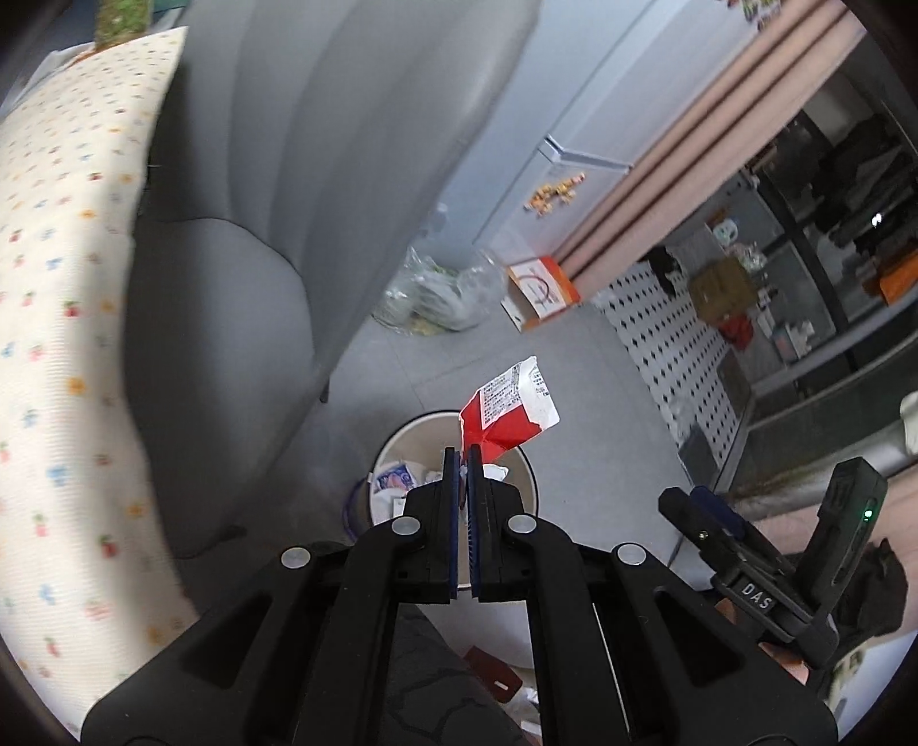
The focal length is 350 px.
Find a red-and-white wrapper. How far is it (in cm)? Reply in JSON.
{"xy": [511, 407], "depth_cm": 14.9}
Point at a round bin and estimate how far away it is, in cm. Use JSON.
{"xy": [438, 431], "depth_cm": 51.3}
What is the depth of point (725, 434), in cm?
159.7
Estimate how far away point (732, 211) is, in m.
1.827
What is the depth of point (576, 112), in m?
0.578
